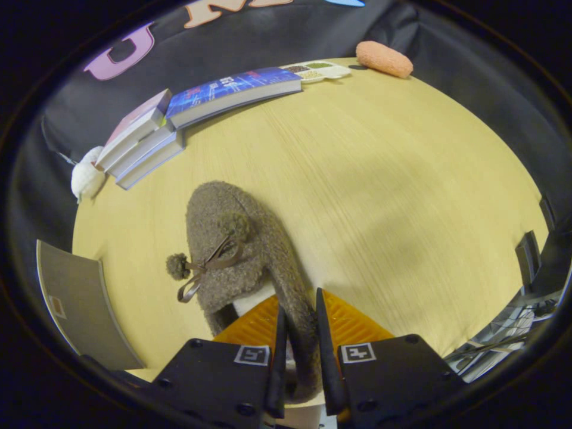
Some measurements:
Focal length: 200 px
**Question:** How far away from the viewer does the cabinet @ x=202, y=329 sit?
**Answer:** I can't tell, because I don't see any cabinet.

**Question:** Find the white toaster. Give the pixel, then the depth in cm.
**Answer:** I can't answer that: there isn't a white toaster in the photo.

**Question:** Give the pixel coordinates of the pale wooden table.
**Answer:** x=394, y=179

